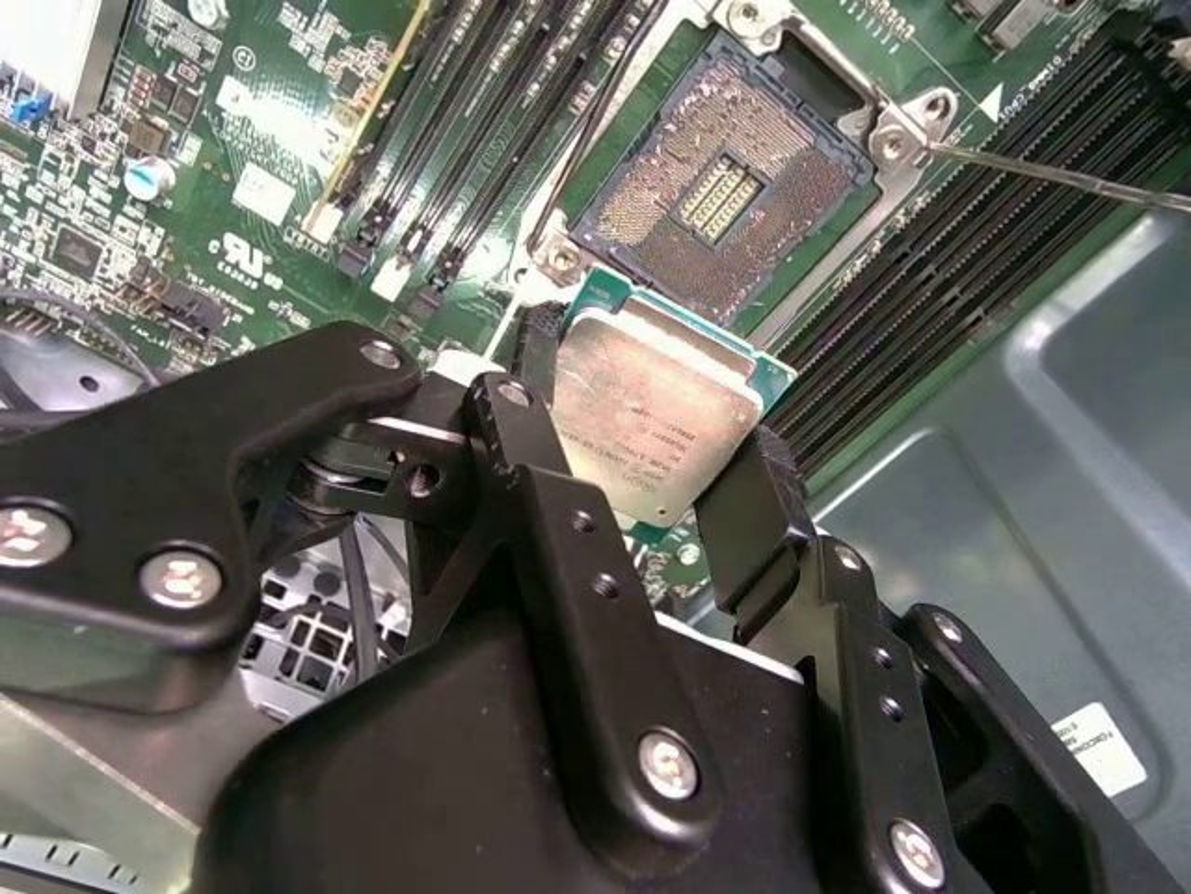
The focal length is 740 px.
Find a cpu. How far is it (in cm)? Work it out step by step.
Pixel: (655, 416)
Opposite edges: (565, 328), (728, 461)
Apparent size = √((728 − 565)² + (461 − 328)²) = 210 px
Real size ≈ 4.2 cm
Depth = focal length × real size ÷ apparent size = 740 × 4.2 ÷ 210 = 14.8 cm
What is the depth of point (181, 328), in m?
0.211
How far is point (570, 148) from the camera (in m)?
0.179
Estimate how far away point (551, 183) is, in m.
0.184
